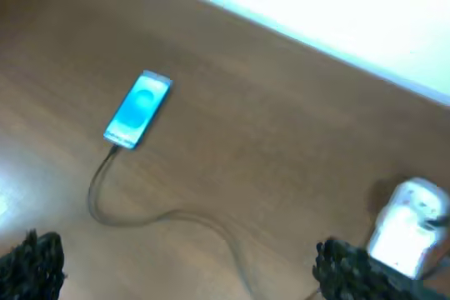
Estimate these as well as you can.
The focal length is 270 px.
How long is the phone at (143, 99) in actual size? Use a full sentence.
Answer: The span of the phone at (143, 99) along its longest direction is 0.172 m.
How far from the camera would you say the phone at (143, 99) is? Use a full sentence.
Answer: The distance between the lens and the phone at (143, 99) is 0.560 m.
